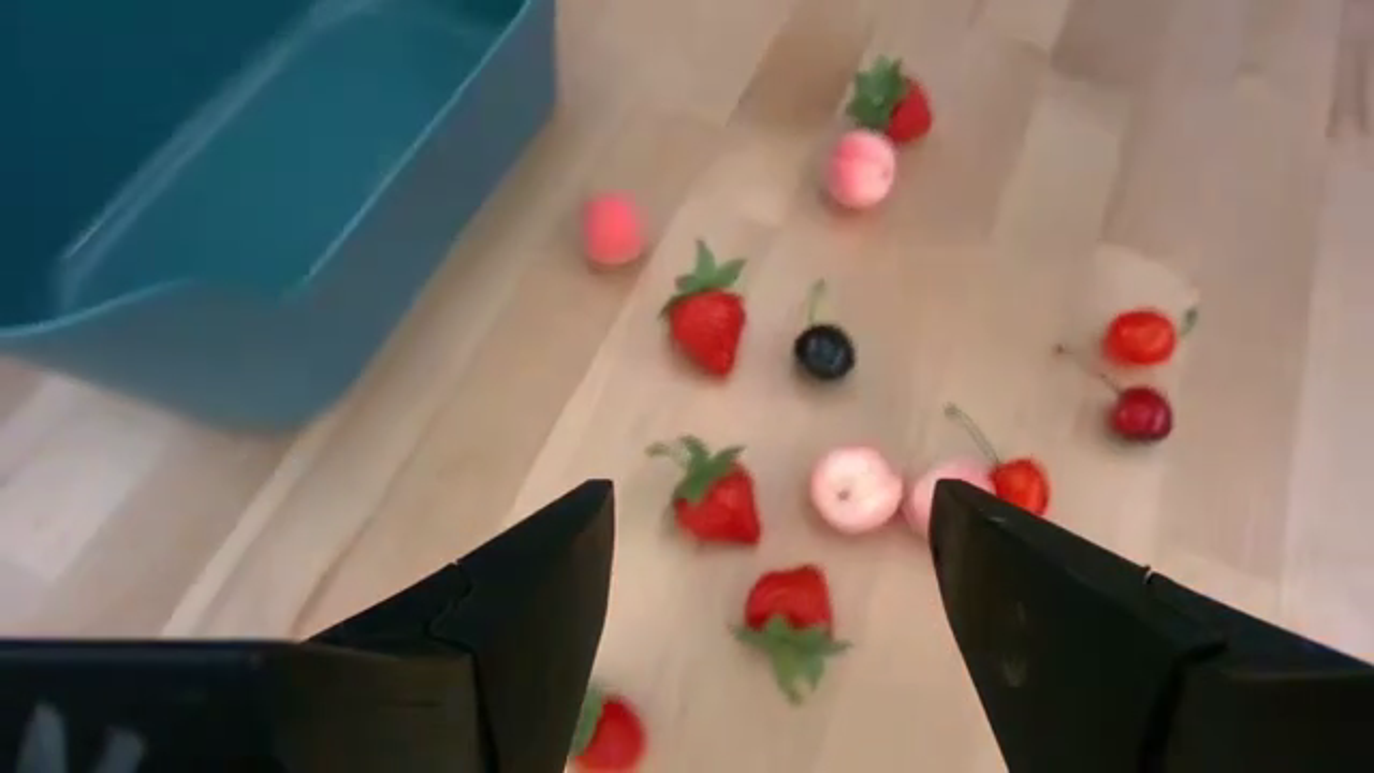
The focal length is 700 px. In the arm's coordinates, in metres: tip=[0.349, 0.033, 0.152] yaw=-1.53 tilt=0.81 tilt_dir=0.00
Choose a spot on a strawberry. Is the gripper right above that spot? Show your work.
Strawberry: at (713, 494)
Going straight down, the gripper lands at: (703, 644)
Gap right in the image ≈ 0.002 m
Gap up in the image ≈ 0.046 m
Image right, in the arm's axes = (cos(yaw), sin(yaw)) = (cos(-1.53), sin(-1.53)) = (0.041, -0.999)
Image up, in the arm's axes = (-sin(yaw), cos(yaw)) = (0.999, 0.041)
Move = gap right × image right + gap up × image up = 0.002 × (0.041, -0.999) + 0.046 × (0.999, 0.041) = (0.046, 0.000) m
Goal = tip + move = (0.349, 0.033) + (0.046, 0.000) = (0.395, 0.033) m
Distance to move = √(0.046² + 0.000²) = 0.046 m
Lined up (within 0.02 m)? 0.046 ≥ 0.02, so no
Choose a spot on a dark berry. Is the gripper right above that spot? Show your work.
Dark berry: at (823, 351)
Going straight down, the gripper lands at: (703, 644)
Gap right in the image ≈ 0.047 m
Gap up in the image ≈ 0.109 m
Image right, in the arm's axes = (cos(yaw), sin(yaw)) = (cos(-1.53), sin(-1.53)) = (0.041, -0.999)
Image up, in the arm's axes = (-sin(yaw), cos(yaw)) = (0.999, 0.041)
Move = gap right × image right + gap up × image up = 0.047 × (0.041, -0.999) + 0.109 × (0.999, 0.041) = (0.111, -0.042) m
Goal = tip + move = (0.349, 0.033) + (0.111, -0.042) = (0.460, -0.009) m
Distance to move = √(0.111² + (-0.042)²) = 0.119 m
Lined up (within 0.02 m)? 0.119 ≥ 0.02, so no
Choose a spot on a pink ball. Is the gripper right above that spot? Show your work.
Pink ball: at (861, 172)
Going straight down, the gripper lands at: (703, 644)
Gap right in the image ≈ 0.072 m
Gap up in the image ≈ 0.199 m
Image right, in the arm's axes = (cos(yaw), sin(yaw)) = (cos(-1.53), sin(-1.53)) = (0.041, -0.999)
Image up, in the arm's axes = (-sin(yaw), cos(yaw)) = (0.999, 0.041)
Move = gap right × image right + gap up × image up = 0.072 × (0.041, -0.999) + 0.199 × (0.999, 0.041) = (0.202, -0.064) m
Goal = tip + move = (0.349, 0.033) + (0.202, -0.064) = (0.551, -0.031) m
Distance to move = √(0.202² + (-0.064)²) = 0.212 m
Lined up (within 0.02 m)? 0.212 ≥ 0.02, so no
